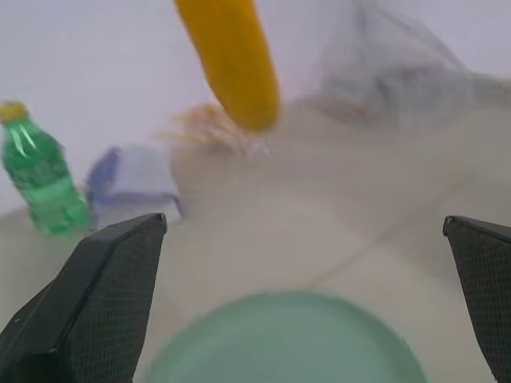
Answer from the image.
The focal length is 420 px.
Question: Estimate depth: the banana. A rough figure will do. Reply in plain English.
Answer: Looks like 8 inches.

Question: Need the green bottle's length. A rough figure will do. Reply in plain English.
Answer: That's around 7 inches.

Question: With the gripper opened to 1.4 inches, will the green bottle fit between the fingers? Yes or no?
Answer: No

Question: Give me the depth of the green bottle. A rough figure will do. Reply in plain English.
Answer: 19 inches from the camera.

